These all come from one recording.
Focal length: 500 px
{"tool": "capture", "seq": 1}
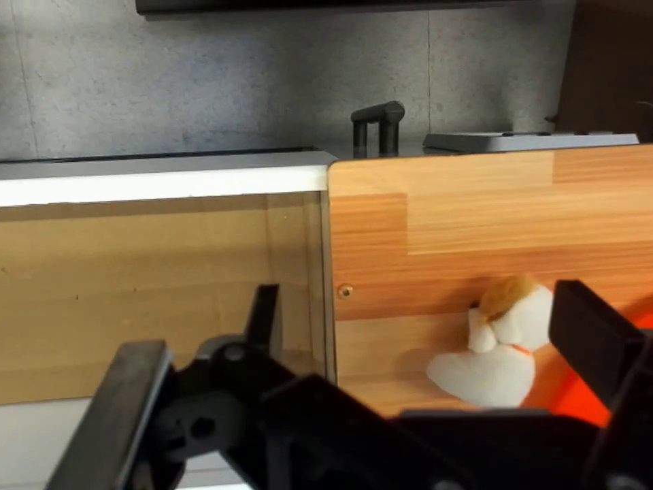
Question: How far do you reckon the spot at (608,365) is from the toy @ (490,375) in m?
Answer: 0.109

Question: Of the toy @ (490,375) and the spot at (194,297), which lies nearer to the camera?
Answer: toy @ (490,375)

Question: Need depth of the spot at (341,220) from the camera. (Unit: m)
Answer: 0.240

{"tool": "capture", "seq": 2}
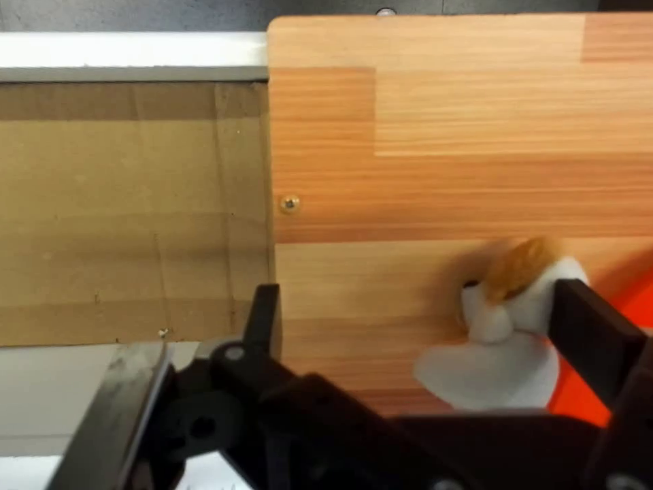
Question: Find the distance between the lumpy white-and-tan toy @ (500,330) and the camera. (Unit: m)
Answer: 0.169

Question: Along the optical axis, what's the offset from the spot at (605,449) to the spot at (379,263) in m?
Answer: 0.115

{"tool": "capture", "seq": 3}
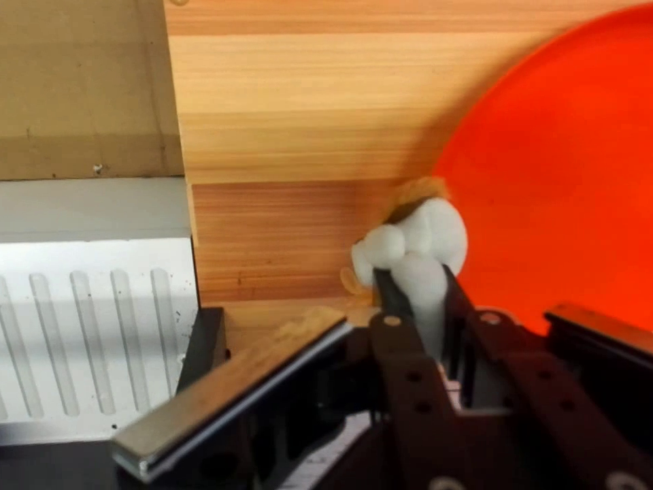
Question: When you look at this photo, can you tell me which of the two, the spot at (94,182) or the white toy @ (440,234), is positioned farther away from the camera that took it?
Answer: spot at (94,182)

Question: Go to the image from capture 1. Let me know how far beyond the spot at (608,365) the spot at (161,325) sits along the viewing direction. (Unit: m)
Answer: 0.220

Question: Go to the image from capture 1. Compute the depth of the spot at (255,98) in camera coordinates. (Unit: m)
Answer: 0.782

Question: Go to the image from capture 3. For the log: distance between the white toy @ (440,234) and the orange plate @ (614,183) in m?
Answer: 0.123

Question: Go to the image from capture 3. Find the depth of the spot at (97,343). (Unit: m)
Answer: 0.252

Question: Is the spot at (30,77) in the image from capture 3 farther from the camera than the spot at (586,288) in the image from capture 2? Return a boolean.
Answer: true

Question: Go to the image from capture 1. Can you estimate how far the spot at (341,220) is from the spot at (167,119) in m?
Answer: 0.628

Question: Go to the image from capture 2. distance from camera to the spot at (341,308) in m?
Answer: 0.194

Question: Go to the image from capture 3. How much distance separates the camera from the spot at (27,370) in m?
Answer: 0.257

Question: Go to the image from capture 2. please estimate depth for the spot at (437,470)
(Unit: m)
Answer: 0.072

